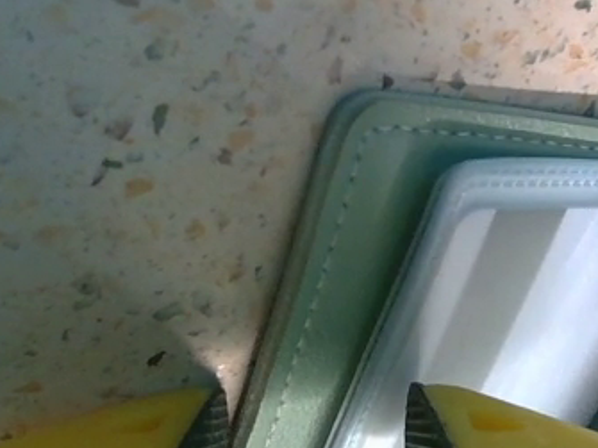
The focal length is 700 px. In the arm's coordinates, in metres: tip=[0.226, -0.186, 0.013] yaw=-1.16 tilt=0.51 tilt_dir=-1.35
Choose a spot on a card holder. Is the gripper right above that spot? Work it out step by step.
Card holder: at (315, 272)
Where the gripper would land: (314, 418)
Gap right in the image: about 0.001 m
Gap up in the image: about 0.025 m
Image right, in the arm's axes = (cos(yaw), sin(yaw)) = (cos(-1.16), sin(-1.16)) = (0.399, -0.917)
Image up, in the arm's axes = (-sin(yaw), cos(yaw)) = (0.917, 0.399)
Move = gap right * image right + gap up * image up = 0.001 * (0.399, -0.917) + 0.025 * (0.917, 0.399) = (0.023, 0.009) m
Target = tip + move = (0.226, -0.186) + (0.023, 0.009) = (0.249, -0.177) m
Length of the move = sqrt(0.023^2 + 0.009^2) = 0.025 m
Lined up (within 0.02 m)? 0.025 >= 0.02, so no
